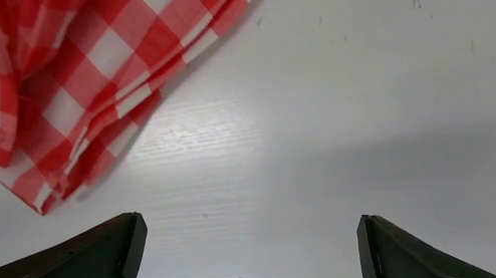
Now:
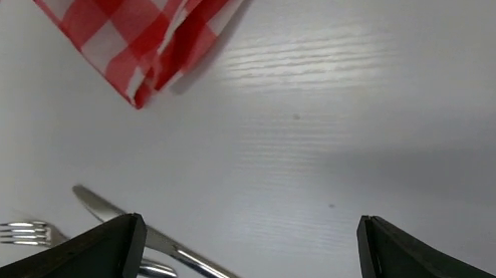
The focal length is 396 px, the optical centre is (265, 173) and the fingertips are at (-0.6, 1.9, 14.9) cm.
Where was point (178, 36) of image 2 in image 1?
[81, 157]
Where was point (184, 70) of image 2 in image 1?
[87, 184]
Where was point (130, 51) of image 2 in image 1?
[37, 169]
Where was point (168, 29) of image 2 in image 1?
[71, 152]
